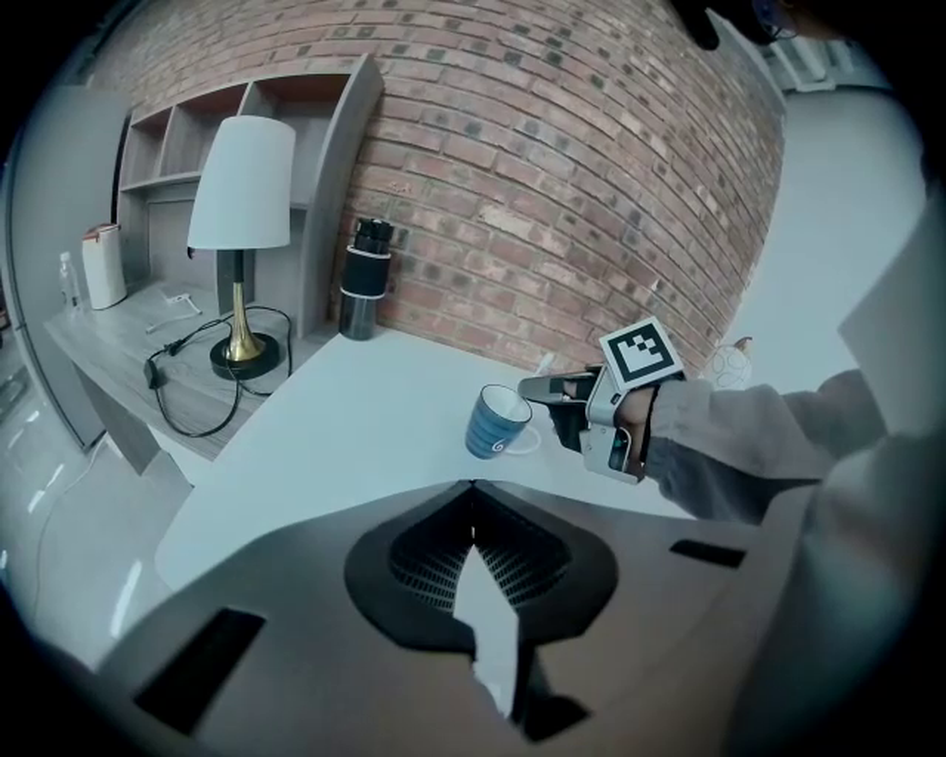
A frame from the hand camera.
Q: Could you tell me how long the blue cup near column 500, row 420 is in the real world?
A: The object referred to as the blue cup near column 500, row 420 is roughly 11.1cm long.
Q: What is the distance between the camera and the black flask near column 361, row 278?
A: The distance between the lens and the black flask near column 361, row 278 is 37.9cm.
Q: Before the grasp: does the blue cup near column 500, row 420 fit within a 10cm grip aperture?
A: Yes.
